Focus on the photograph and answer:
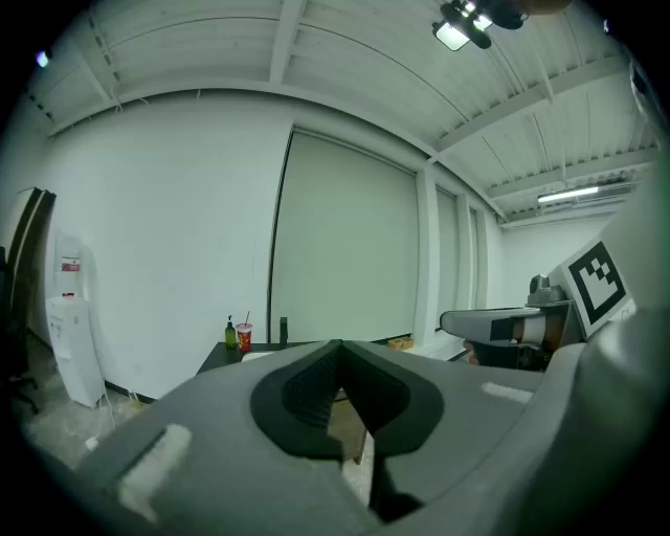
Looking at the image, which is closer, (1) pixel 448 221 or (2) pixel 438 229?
(2) pixel 438 229

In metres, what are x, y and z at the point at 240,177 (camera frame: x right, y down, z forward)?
(-0.651, -0.604, 0.887)

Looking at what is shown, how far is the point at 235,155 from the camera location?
0.86 m

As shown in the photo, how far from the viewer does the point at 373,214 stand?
1434 millimetres

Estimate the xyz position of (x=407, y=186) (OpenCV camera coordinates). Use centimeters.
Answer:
(82.4, -91.8, 161.0)

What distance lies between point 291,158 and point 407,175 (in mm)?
1317

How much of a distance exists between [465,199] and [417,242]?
4.209 ft

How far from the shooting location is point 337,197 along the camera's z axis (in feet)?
4.30

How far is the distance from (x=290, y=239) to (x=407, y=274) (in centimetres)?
122.0

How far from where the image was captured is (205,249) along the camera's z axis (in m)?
0.81

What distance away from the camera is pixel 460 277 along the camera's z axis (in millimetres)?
1952

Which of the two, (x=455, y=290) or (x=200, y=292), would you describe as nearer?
(x=200, y=292)

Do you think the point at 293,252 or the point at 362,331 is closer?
the point at 293,252

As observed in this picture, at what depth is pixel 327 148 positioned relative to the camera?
1.27 meters

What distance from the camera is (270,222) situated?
97.4cm

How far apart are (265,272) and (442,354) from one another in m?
2.11

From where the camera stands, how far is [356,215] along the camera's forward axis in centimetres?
137.3
